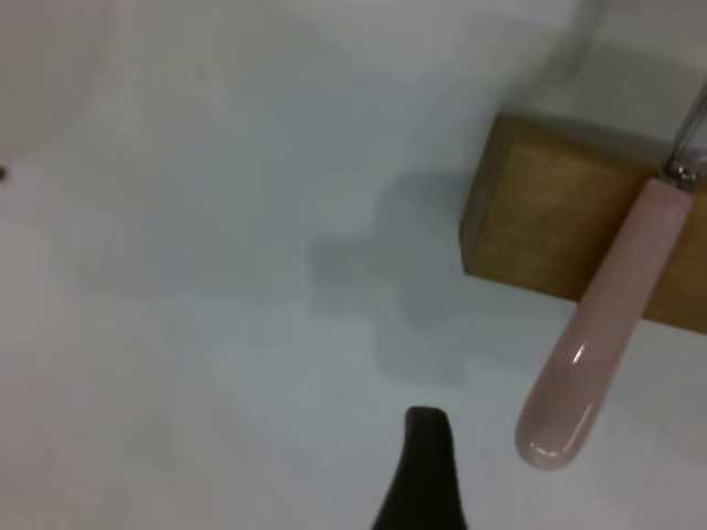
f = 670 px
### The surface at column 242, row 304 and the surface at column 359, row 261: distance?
Estimated: 3.6 cm.

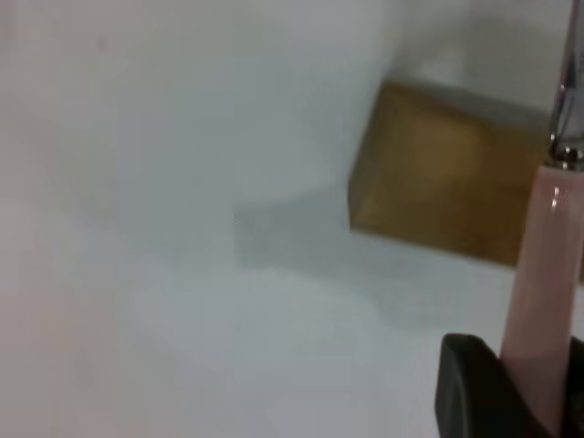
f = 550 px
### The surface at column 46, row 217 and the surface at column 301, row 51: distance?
Estimated: 9.2 cm.

